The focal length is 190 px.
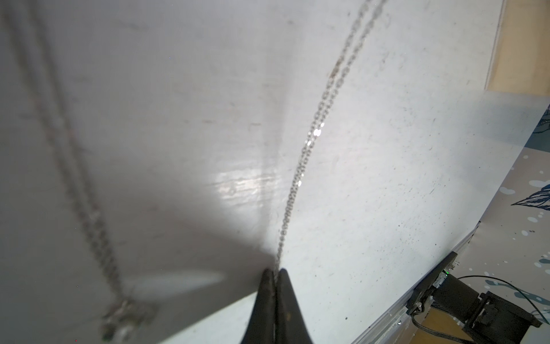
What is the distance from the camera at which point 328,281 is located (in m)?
0.136

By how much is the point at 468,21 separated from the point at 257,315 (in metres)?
0.173

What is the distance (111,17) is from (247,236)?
7.0 cm

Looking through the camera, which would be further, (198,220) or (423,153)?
(423,153)

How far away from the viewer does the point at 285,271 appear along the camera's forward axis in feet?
0.293

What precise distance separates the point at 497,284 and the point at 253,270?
848 mm

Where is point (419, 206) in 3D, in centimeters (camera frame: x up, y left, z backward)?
(-3.4, -14.0, -18.5)

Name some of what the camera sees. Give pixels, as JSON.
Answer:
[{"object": "necklace", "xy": [310, 143]}]

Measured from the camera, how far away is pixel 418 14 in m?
0.083

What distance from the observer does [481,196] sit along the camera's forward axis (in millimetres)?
381

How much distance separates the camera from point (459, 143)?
180 millimetres

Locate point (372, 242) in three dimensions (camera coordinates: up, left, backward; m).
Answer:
(-0.055, -0.079, -0.154)

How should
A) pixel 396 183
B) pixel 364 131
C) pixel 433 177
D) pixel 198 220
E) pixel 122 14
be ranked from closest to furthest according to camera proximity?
pixel 122 14
pixel 198 220
pixel 364 131
pixel 396 183
pixel 433 177

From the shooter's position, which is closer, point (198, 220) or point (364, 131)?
point (198, 220)

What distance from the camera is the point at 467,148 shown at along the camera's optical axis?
0.658ft

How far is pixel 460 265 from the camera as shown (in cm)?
63.1

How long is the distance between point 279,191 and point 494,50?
0.193 metres

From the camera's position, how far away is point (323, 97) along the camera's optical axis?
0.236 ft
